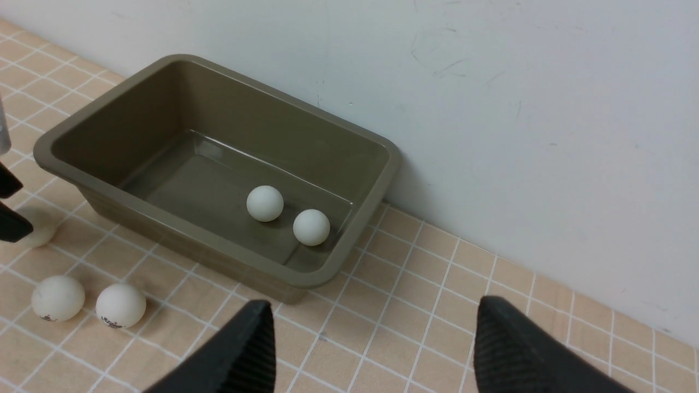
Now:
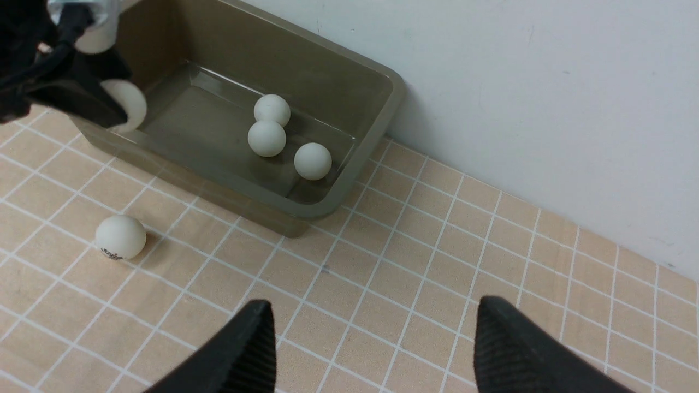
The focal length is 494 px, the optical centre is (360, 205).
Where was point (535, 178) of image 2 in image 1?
[529, 243]
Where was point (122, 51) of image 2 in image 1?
[130, 121]
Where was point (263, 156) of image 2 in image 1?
[261, 221]
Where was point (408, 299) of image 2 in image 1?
[406, 368]
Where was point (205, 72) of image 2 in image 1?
[208, 141]
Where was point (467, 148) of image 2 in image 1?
[461, 213]
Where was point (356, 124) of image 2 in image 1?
[353, 190]
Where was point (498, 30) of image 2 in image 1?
[487, 106]
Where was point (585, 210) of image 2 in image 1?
[579, 275]
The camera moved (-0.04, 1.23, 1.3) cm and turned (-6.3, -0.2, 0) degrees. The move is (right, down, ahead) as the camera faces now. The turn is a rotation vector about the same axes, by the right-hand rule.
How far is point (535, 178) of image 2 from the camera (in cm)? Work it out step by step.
Same point in image 1: (529, 243)
Lens distortion: small
Corrected for the turn = (529, 243) rotated by (6.3, 0.2, 0) degrees = (531, 189)
Shift in y = 189 - 178 = 11 px
Pixels from centre = 189 - 205 = -16 px
Depth = (focal length * move down - pixels from centre * move ahead) / shift = (494 * 1.23 - (-16) * 1.3) / 11 = (607.62 - (-20.8)) / 11 = 628.42 / 11 = 57.1 cm
